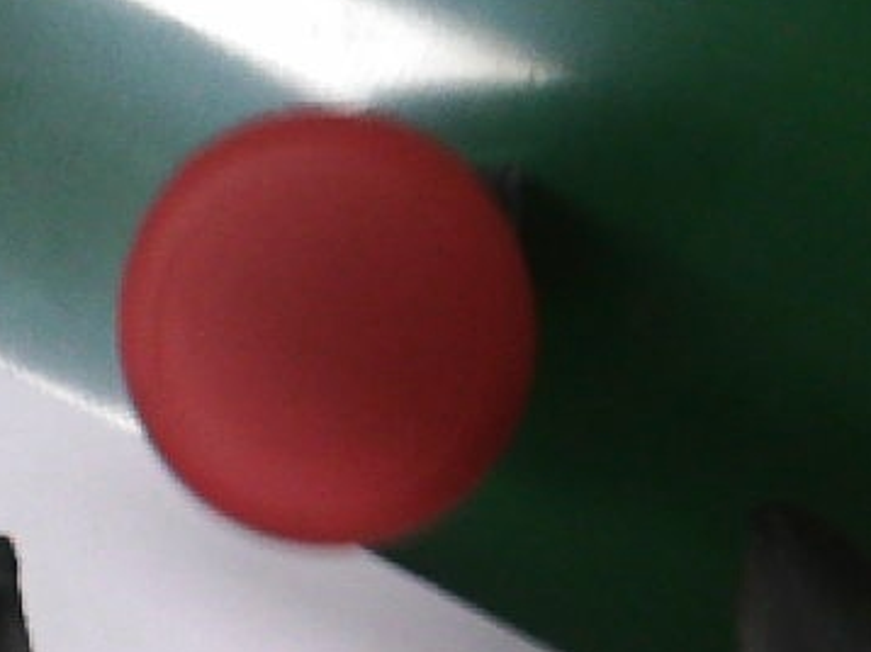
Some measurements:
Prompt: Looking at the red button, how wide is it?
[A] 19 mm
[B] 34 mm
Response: [B] 34 mm

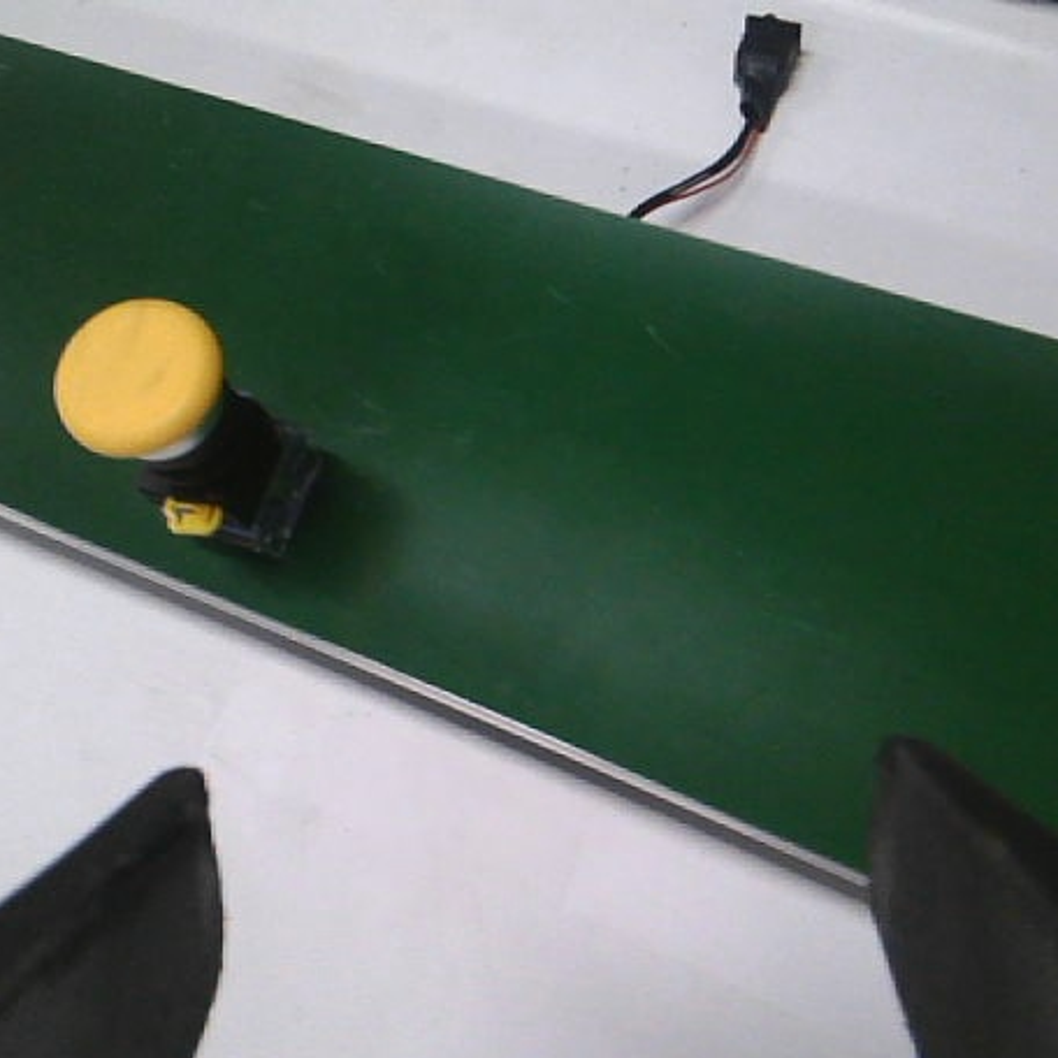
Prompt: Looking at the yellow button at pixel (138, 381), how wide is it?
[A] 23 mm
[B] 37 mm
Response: [B] 37 mm

